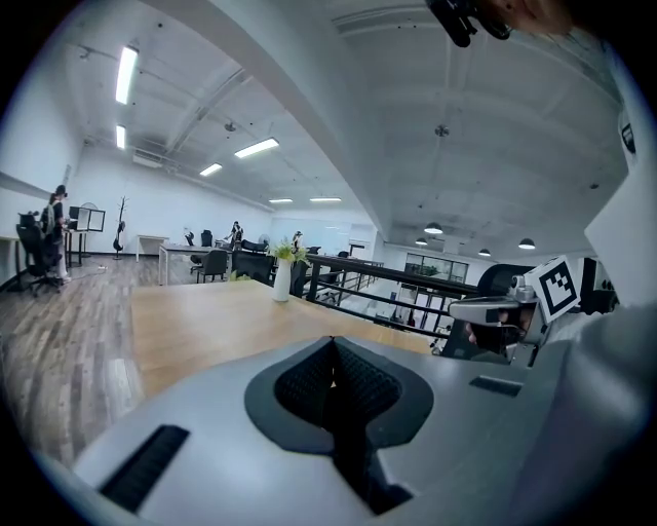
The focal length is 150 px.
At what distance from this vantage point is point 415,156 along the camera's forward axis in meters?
2.785

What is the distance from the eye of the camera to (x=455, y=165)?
8.539ft

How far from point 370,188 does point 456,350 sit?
8.990ft

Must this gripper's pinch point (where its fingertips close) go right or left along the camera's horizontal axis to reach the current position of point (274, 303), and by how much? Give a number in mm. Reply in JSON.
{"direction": "left", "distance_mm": 297}

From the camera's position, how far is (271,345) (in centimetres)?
42.7

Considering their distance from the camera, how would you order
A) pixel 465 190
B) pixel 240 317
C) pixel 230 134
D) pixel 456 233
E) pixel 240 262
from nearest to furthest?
pixel 240 317 < pixel 240 262 < pixel 230 134 < pixel 465 190 < pixel 456 233

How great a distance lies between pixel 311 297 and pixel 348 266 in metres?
0.448

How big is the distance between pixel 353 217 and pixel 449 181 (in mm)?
3379

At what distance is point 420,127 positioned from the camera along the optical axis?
200.0 cm

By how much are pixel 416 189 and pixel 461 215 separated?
7.608 feet

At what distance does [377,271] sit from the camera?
1.133 metres

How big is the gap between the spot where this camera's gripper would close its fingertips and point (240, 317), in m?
0.588

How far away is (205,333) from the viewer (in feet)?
1.261

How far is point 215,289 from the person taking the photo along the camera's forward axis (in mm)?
757

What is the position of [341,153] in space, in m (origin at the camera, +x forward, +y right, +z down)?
(1.476, 0.126, -1.163)

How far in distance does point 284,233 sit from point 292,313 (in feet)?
18.612

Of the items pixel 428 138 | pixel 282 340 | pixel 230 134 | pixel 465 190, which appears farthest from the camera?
pixel 465 190

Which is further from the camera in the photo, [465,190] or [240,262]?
[465,190]

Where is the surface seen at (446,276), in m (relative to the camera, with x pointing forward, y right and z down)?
(5.289, 4.611, 0.626)

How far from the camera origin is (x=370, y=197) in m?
2.791

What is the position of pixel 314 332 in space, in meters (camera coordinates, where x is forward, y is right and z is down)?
(0.561, -0.057, 0.274)

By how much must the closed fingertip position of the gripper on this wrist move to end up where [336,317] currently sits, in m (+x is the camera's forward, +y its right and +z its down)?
(0.624, 0.024, 0.226)

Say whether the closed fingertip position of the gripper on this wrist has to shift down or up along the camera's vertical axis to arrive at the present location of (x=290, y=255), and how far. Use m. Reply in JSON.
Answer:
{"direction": "up", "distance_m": 0.085}

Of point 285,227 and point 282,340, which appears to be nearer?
point 282,340

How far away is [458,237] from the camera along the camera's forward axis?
16.894 ft

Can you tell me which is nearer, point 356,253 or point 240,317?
point 240,317

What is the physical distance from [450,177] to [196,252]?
18.341 feet
